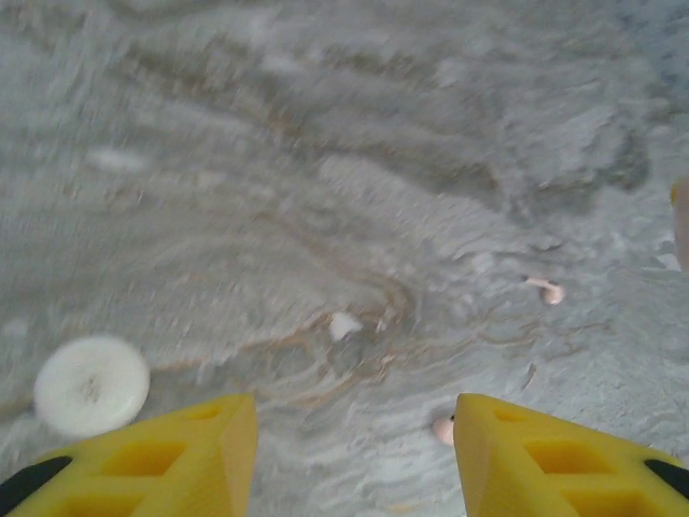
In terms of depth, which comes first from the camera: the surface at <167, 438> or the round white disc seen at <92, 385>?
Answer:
Should be the surface at <167, 438>.
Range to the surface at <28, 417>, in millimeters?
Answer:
Maybe 204 mm.
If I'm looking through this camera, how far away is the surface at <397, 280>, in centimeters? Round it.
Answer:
The camera is 31 cm from the surface at <397, 280>.
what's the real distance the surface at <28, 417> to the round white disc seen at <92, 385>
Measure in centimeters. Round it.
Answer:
Straight line: 4 cm.
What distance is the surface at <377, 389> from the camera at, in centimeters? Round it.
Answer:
Around 27 cm.
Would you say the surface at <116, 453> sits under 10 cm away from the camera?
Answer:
Yes
